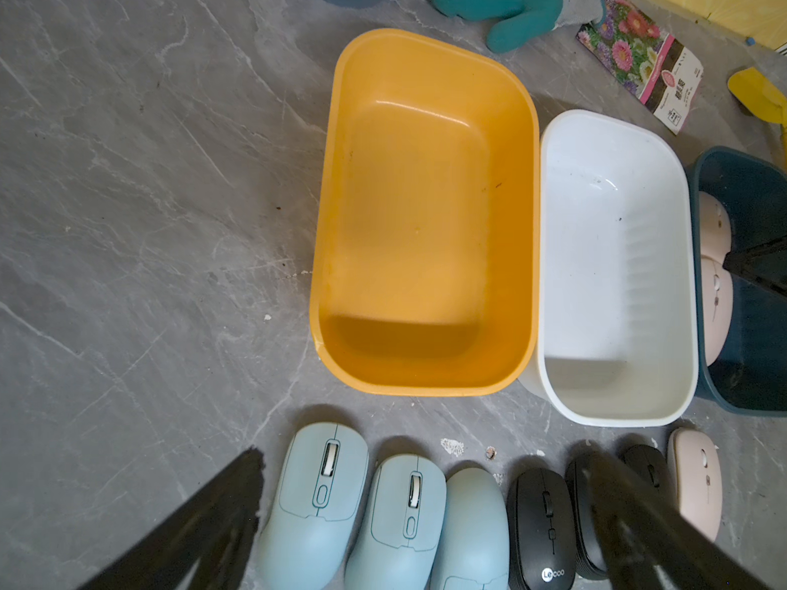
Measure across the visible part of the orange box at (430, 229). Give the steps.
True size: about 24.7 cm
Edges: (416, 395), (447, 44)
Size in pixels = sqrt((447 - 416)^2 + (395 - 44)^2) = 352 px
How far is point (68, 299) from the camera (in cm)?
22.2
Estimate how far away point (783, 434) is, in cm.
40.1
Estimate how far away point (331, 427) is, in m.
0.242
